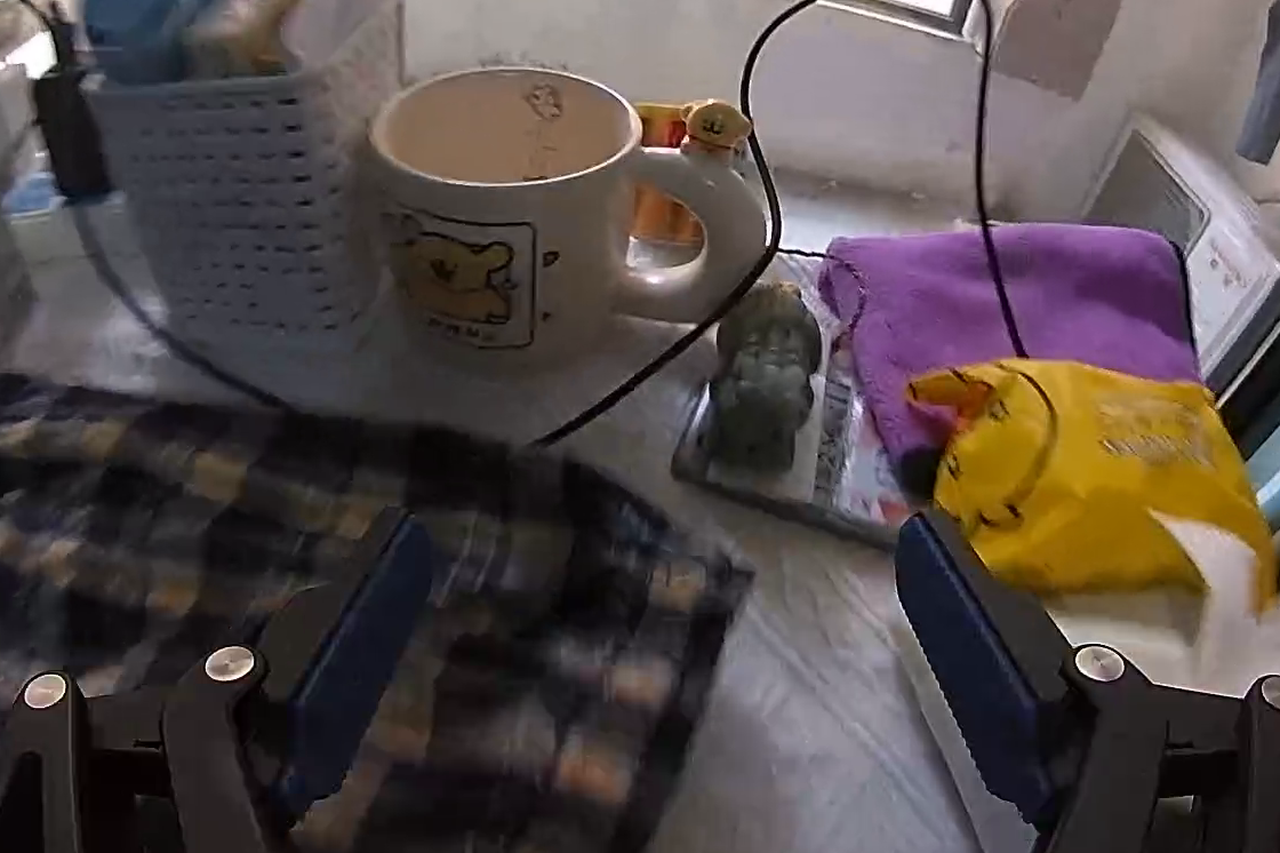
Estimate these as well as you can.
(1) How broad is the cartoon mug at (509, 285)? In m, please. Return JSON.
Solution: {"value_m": 0.122}
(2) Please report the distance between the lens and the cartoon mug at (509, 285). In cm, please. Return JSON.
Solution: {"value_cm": 22.5}
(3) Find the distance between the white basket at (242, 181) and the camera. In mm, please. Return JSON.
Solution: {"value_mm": 192}
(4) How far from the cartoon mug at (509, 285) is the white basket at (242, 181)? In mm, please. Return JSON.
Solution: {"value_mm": 95}
